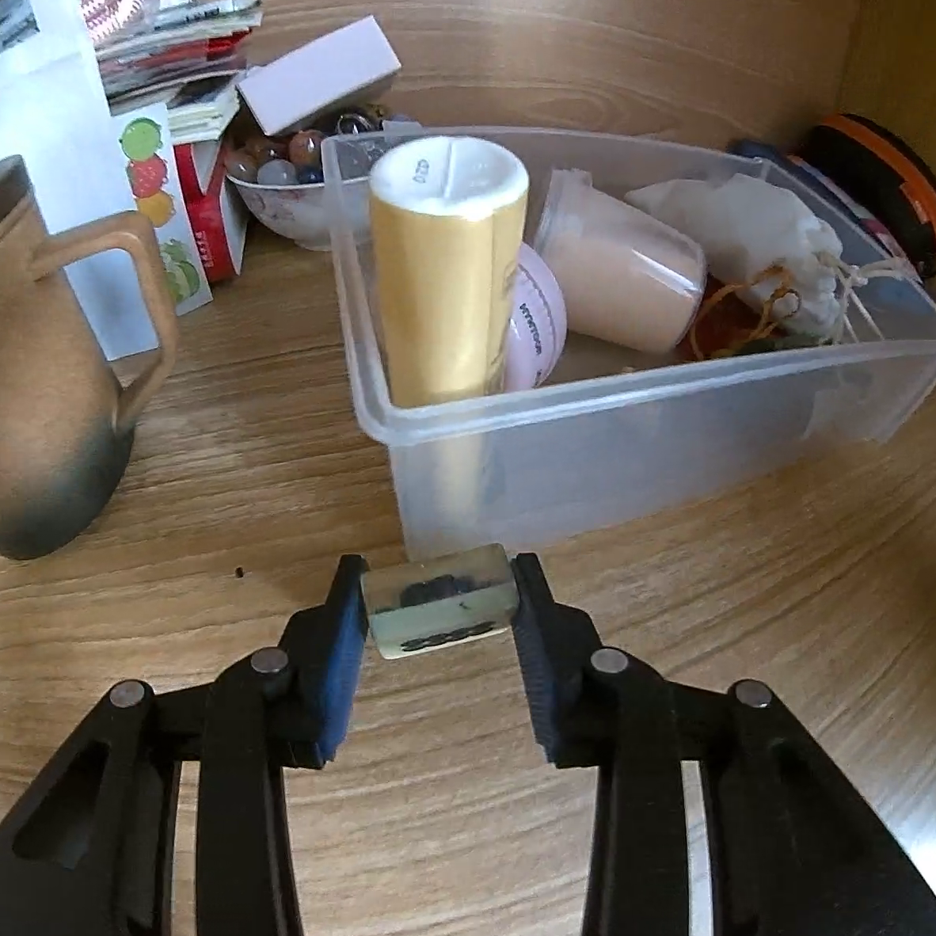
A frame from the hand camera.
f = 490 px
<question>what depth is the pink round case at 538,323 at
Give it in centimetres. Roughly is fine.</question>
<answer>Around 13 centimetres.</answer>
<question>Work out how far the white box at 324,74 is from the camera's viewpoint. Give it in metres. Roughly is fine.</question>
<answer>Around 0.17 metres.</answer>
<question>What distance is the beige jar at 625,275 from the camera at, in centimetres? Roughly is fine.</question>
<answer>Around 15 centimetres.</answer>
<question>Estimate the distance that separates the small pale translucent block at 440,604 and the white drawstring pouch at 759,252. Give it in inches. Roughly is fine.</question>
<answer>Around 7 inches.</answer>
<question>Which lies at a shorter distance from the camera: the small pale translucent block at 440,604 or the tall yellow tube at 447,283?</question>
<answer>The tall yellow tube.</answer>
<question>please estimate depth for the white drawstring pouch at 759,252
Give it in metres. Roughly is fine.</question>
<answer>Around 0.15 metres.</answer>
